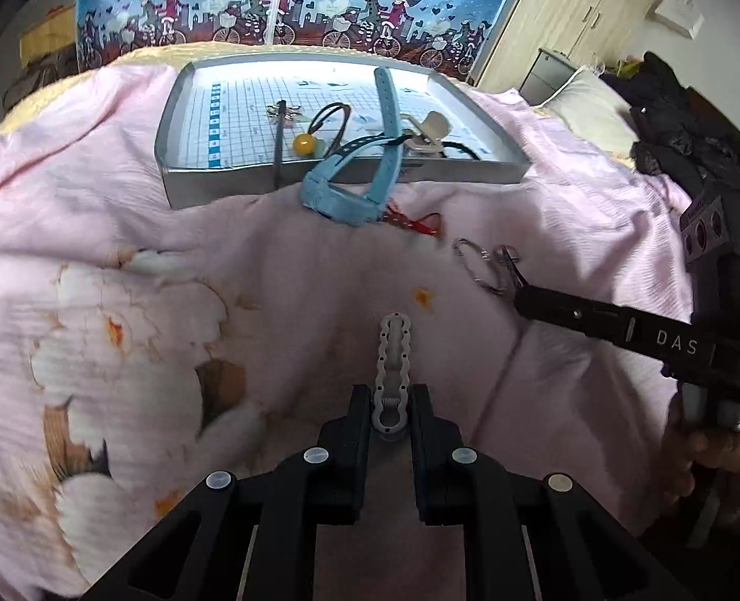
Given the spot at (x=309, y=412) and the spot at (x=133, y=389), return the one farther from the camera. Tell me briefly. I'd go with the spot at (x=309, y=412).
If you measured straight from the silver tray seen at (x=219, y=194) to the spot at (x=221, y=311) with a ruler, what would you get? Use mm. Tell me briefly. Close to 112 mm.
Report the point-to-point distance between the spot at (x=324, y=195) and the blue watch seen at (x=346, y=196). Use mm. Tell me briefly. Close to 13 mm.
